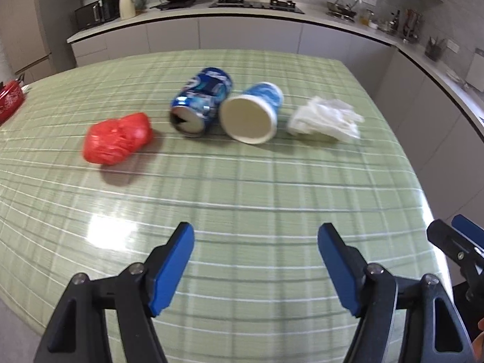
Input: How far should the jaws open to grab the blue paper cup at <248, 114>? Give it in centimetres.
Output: 9.1
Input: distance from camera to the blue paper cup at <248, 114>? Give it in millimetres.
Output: 262
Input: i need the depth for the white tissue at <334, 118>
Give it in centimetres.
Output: 26.6
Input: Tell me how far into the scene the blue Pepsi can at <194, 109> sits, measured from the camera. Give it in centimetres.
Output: 25.3
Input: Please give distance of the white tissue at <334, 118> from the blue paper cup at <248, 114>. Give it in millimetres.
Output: 115
